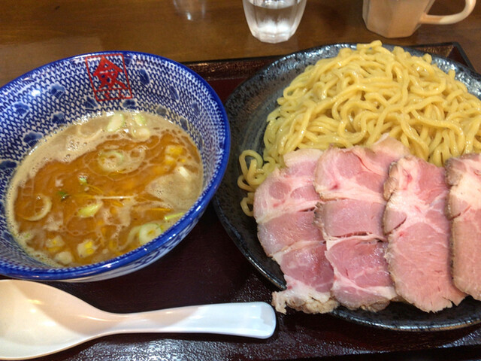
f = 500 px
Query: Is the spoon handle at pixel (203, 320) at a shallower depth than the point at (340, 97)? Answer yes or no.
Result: yes
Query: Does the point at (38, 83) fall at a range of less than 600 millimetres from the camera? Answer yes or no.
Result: yes
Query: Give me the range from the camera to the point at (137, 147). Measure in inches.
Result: 13.2 inches
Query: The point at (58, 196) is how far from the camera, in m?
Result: 0.314 metres
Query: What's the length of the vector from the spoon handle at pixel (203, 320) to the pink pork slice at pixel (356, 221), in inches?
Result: 4.6 inches
